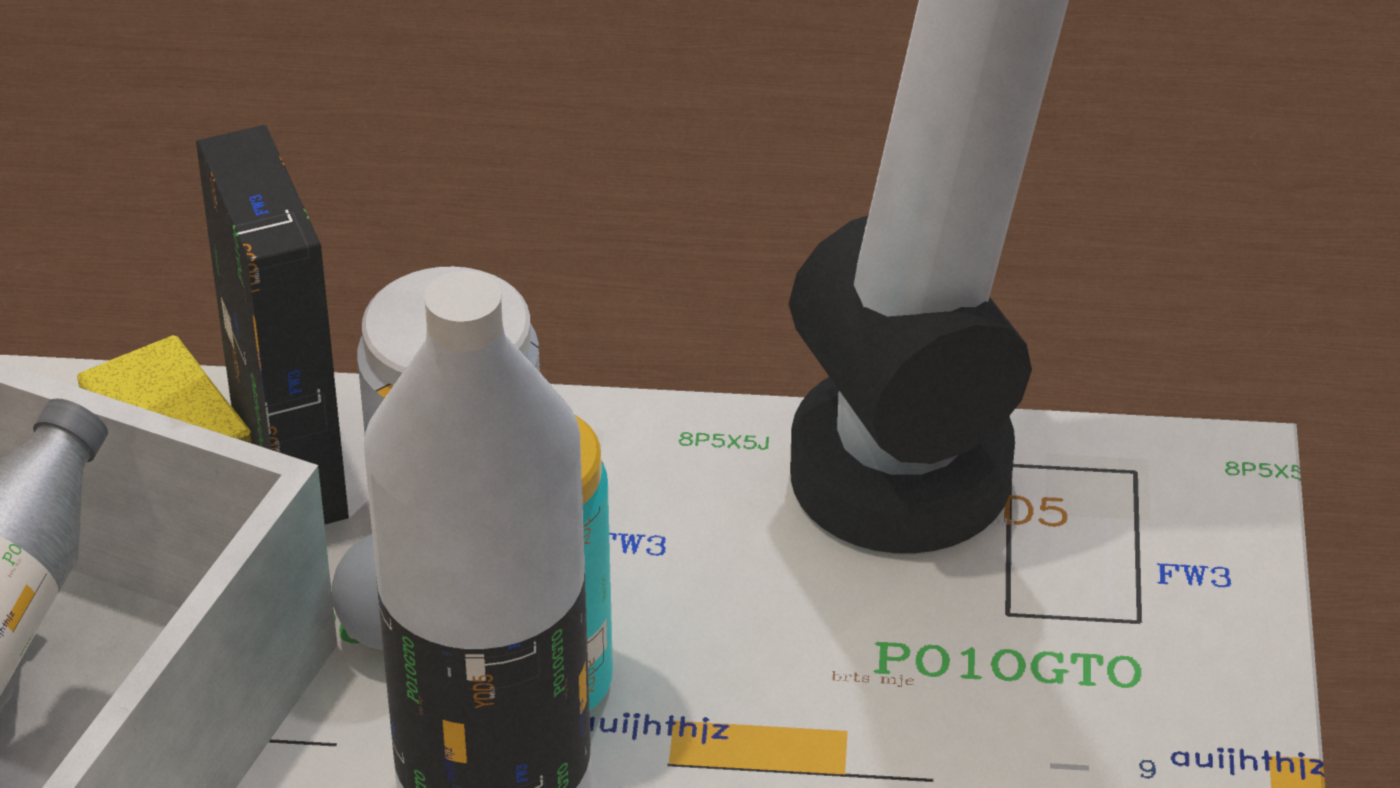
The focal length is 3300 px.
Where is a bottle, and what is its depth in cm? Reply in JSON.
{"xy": [480, 557], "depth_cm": 132.8}
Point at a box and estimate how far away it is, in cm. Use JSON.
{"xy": [272, 306], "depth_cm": 152.8}
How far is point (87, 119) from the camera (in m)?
2.844
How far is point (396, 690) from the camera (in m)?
1.413
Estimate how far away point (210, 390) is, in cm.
165.2
